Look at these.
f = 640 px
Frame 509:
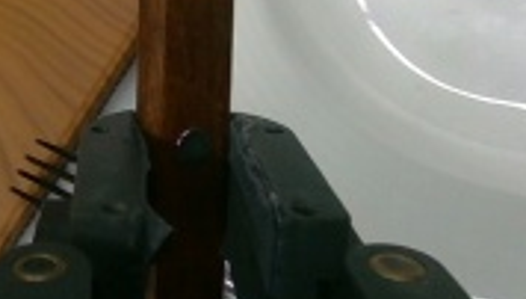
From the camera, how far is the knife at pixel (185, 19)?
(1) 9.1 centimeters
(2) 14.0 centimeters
1
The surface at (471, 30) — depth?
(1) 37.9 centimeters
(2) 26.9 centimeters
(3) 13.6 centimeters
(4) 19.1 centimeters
4
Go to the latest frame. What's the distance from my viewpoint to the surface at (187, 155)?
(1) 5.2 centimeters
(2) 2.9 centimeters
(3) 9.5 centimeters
3
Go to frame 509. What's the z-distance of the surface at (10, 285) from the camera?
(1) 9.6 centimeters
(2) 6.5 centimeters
2
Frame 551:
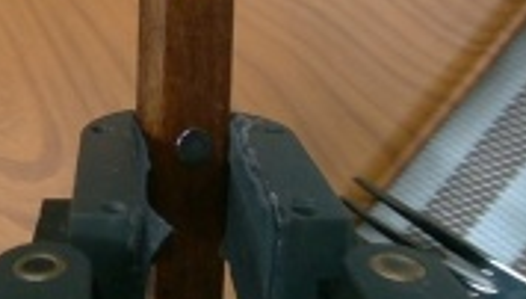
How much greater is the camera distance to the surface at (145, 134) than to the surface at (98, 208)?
2.0 centimeters.
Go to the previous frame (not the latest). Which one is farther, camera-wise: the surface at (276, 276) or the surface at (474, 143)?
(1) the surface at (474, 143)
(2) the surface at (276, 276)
1
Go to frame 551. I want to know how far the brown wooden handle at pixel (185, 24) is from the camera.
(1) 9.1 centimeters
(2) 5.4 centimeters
1
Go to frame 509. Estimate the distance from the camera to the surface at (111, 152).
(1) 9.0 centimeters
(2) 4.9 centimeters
1
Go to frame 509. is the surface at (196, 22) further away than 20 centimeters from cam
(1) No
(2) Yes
1
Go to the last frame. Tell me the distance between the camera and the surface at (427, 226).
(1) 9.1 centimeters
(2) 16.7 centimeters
2
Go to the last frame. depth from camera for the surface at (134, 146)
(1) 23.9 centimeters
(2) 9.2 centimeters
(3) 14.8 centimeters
2
